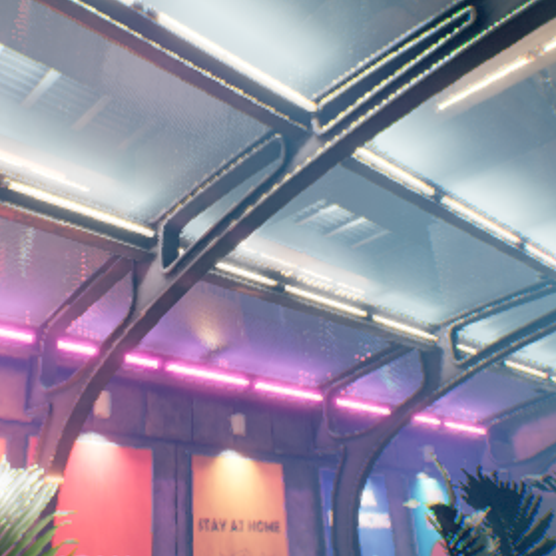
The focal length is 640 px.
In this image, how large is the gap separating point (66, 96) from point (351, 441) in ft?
42.1

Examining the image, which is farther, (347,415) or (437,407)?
(437,407)

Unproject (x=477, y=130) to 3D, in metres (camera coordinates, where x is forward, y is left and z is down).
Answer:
(22.10, -6.39, -4.92)

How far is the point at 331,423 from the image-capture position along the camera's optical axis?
49.1 ft

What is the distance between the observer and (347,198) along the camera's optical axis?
22.6m

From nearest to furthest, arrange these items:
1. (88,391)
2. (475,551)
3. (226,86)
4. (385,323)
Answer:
(226,86) < (475,551) < (88,391) < (385,323)

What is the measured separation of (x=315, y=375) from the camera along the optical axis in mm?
16941

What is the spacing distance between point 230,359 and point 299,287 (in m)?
4.53

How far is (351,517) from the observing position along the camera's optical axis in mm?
13861

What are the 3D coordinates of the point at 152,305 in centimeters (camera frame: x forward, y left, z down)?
(819, 167, 35)

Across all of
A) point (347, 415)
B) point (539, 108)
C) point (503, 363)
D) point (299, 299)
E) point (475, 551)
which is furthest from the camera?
point (539, 108)

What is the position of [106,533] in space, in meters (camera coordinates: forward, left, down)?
(11.00, 3.05, 4.45)

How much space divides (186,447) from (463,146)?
51.1ft

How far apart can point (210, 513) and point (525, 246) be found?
25.1 feet

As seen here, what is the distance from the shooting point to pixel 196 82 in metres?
6.02

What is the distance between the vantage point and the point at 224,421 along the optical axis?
14.0 meters

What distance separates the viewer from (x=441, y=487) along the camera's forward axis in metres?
19.2

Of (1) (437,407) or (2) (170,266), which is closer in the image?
(2) (170,266)

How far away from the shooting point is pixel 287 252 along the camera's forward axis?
26263mm

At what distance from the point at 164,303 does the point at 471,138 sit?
58.0 ft

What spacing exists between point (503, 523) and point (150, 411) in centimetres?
655

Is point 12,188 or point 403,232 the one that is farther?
point 403,232

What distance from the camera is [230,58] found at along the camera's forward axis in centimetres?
598
